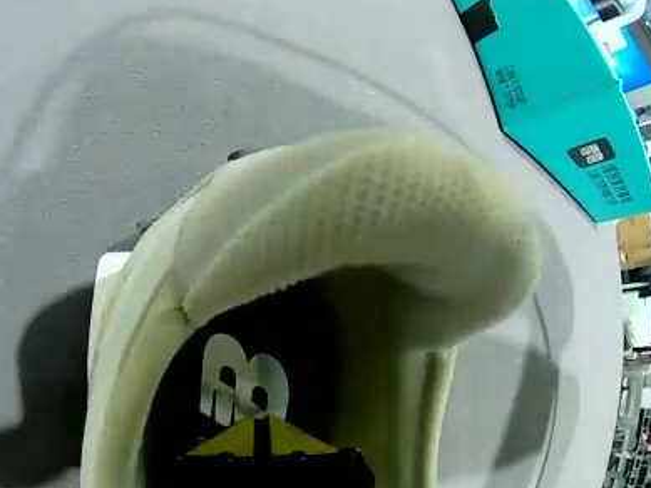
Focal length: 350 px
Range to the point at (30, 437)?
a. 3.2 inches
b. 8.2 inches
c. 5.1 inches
a. 3.2 inches
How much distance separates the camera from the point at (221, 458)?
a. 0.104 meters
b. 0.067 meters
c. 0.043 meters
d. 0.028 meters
b. 0.067 meters
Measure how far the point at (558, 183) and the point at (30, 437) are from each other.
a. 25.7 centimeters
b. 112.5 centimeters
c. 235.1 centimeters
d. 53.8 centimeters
d. 53.8 centimeters
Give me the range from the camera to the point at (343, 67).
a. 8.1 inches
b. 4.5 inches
a. 8.1 inches
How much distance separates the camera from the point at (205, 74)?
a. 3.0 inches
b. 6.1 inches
b. 6.1 inches
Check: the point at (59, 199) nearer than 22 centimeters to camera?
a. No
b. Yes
b. Yes
